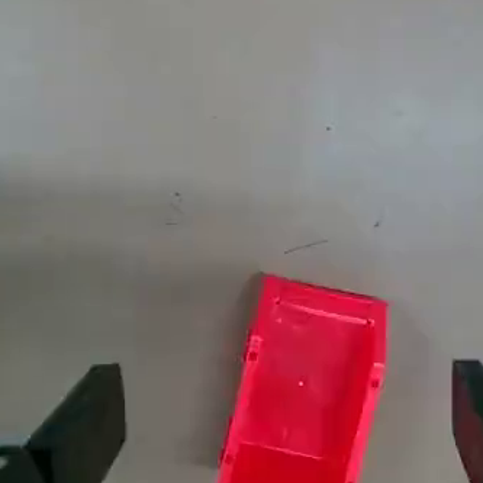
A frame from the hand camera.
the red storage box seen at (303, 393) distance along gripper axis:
351 mm
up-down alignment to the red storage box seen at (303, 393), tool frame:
Down by 199 mm
